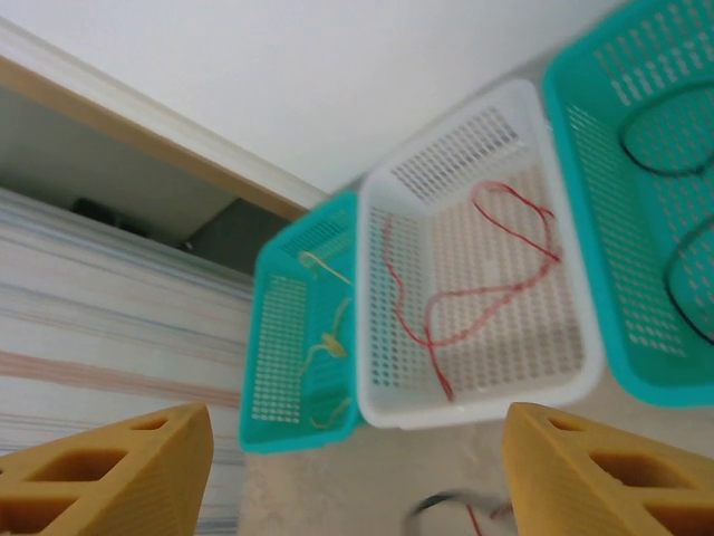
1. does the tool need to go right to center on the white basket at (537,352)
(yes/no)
Yes.
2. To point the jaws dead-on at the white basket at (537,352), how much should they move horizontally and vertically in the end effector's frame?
18.8 centimeters right, then 21.7 centimeters down.
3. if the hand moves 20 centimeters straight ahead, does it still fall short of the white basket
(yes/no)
Yes.
